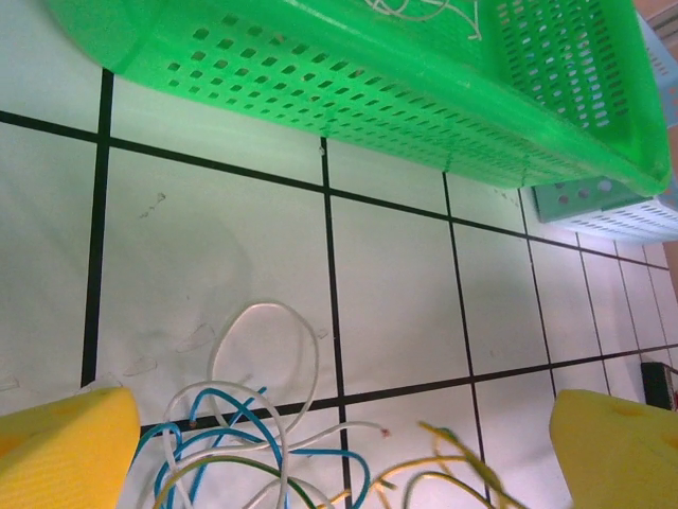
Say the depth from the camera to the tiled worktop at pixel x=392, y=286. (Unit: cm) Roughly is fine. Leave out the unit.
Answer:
22
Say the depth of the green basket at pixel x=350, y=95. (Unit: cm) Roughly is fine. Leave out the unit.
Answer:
15
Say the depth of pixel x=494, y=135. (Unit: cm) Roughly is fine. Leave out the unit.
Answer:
18
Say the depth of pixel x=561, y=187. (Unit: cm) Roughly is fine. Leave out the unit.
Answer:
33
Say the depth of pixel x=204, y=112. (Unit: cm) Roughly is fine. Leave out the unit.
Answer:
18
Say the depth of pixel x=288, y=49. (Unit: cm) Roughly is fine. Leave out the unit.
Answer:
12
